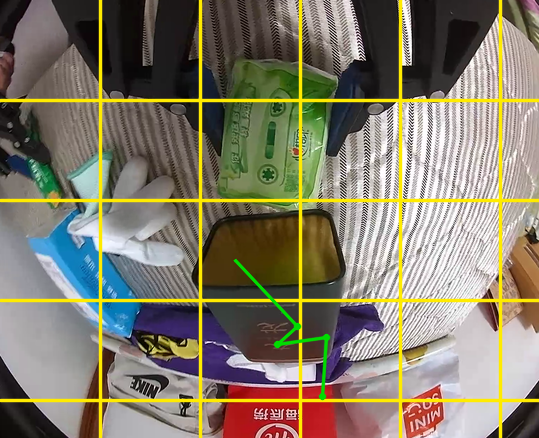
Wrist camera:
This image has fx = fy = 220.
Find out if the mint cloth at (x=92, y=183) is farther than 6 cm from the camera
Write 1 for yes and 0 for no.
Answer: 1
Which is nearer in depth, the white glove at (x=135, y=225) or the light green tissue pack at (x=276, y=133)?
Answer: the light green tissue pack
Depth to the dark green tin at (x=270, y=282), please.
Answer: 10.1 cm
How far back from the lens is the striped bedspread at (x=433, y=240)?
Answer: 15.7 cm
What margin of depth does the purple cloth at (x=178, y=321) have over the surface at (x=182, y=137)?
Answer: 9.0 cm
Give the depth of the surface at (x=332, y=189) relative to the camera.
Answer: 13.6 cm
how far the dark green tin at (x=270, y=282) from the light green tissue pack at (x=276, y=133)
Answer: 7.0 cm
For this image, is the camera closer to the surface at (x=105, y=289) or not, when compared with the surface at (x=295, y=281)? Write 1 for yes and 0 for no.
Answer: 0
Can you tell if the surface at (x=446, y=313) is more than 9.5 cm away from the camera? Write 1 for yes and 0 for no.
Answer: 1
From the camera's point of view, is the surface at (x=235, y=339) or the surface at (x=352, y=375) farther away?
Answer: the surface at (x=352, y=375)
